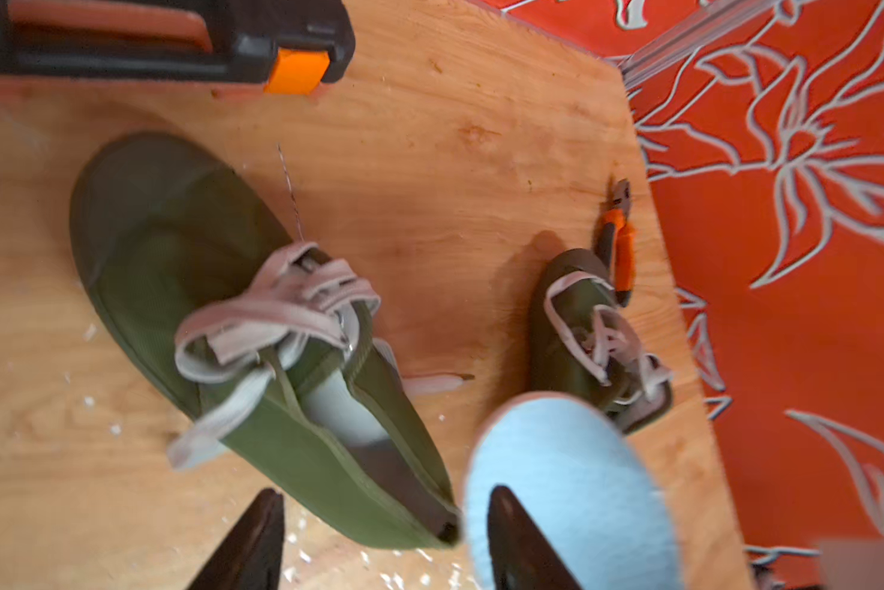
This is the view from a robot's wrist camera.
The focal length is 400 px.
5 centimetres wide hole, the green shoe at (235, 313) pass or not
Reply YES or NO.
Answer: NO.
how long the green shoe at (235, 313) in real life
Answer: Approximately 22.8 centimetres.
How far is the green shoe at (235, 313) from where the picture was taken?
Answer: Its depth is about 16.3 centimetres.
